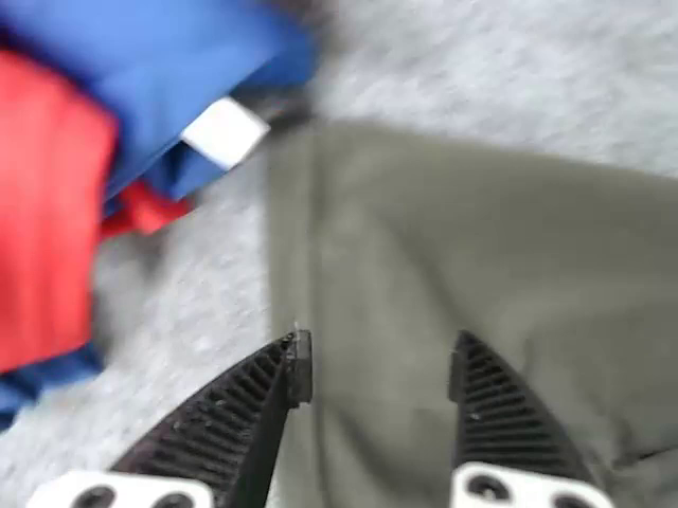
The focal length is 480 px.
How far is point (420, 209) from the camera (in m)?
0.174
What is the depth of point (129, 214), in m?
0.162
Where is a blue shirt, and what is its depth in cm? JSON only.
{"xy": [190, 65], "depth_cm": 12.0}
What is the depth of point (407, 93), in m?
0.163
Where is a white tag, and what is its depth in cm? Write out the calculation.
Location: (224, 132)
Opposite edges: (204, 156), (245, 108)
Size in pixels = √((245 - 204)² + (156 - 108)²) = 63 px
Physical size ≈ 1.7 cm
Depth = focal length × physical size / size in pixels = 480 × 1.7 / 63 = 13.0 cm
